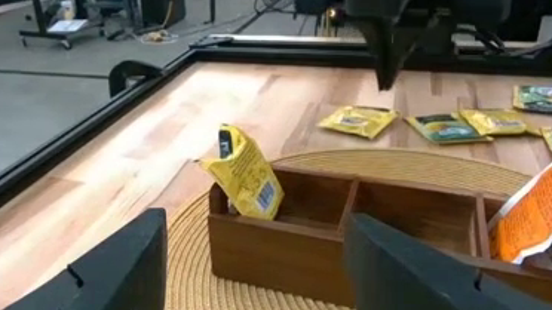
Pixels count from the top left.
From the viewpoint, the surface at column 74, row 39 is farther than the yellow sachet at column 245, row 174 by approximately 393 centimeters.
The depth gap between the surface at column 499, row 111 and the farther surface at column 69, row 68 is 291 centimeters.
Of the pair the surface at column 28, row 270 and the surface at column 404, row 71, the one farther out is the surface at column 404, row 71.
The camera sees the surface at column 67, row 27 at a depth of 416 centimeters.
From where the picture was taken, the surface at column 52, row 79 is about 327 centimeters away.
